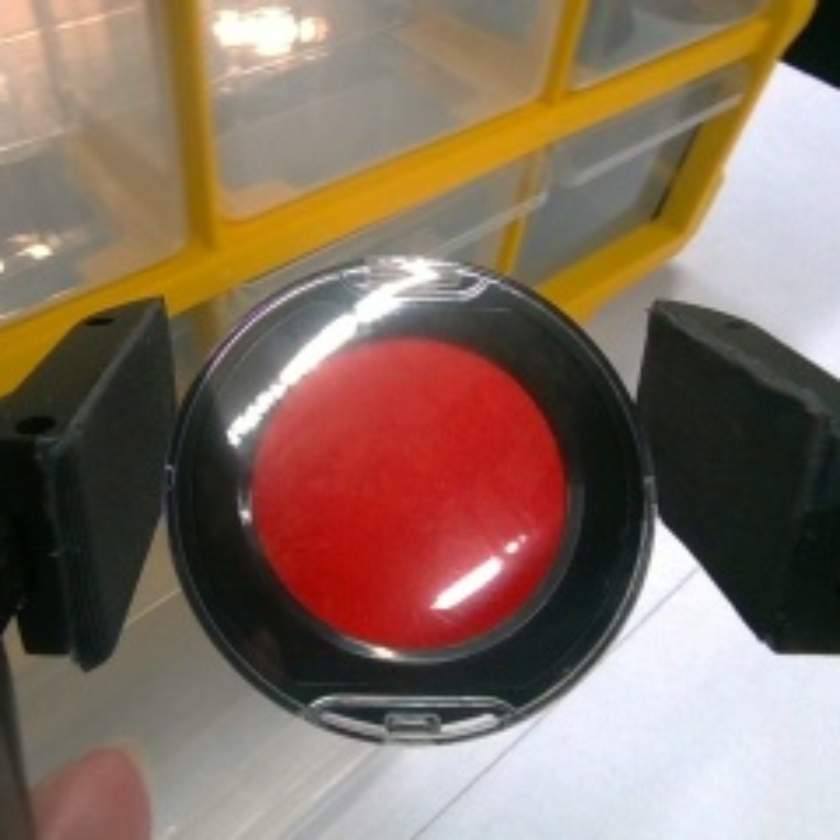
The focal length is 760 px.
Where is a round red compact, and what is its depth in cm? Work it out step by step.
Location: (411, 491)
Opposite edges: (169, 500), (652, 500)
Size in the image = 652 − 169 = 483 px
True size ≈ 5.6 cm
Depth = focal length × true size / size in the image = 760 × 5.6 / 483 = 8.8 cm
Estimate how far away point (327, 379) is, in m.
0.092
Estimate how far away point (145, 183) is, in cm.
16.5
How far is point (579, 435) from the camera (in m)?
0.091
